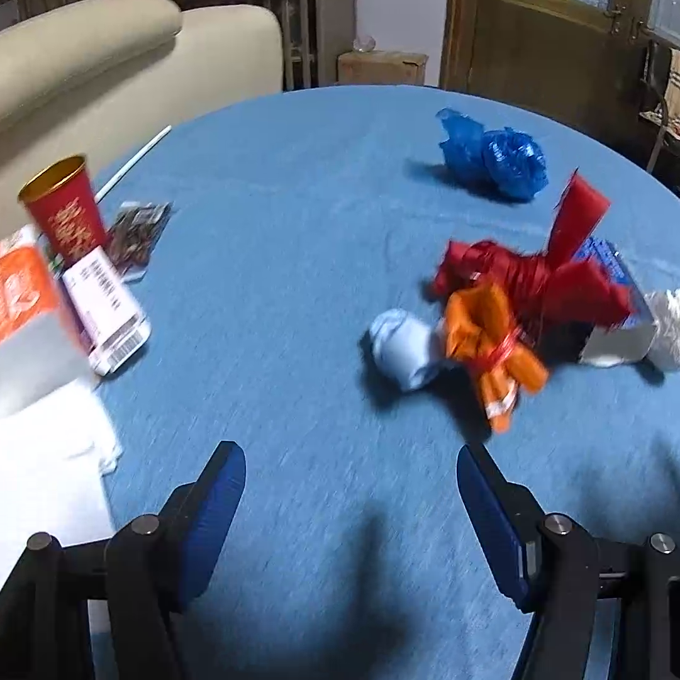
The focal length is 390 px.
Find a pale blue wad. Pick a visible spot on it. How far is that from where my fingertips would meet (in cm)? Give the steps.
Where the fingertips would meet: at (347, 450), depth ≈ 13.1 cm
Pale blue wad: at (406, 348), depth ≈ 18.0 cm
Ahead = object depth − fingertip depth = 18.0 − 13.1 = 4.9 cm
Right of the fingertips ≈ 2.7 cm
Down from the fingertips ≈ -3.5 cm
Straight-line distance = √(ahead² + right² + down²) = √(4.9² + 2.7² + (-3.5)²) = 6.6 cm
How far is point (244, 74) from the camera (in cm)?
59.6
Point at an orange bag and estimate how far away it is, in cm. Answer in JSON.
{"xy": [494, 339], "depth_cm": 17.0}
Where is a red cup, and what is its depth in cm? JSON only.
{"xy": [63, 213], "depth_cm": 23.0}
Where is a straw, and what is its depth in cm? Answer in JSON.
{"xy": [131, 161], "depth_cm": 38.6}
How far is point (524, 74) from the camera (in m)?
1.800
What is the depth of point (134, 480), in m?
0.172
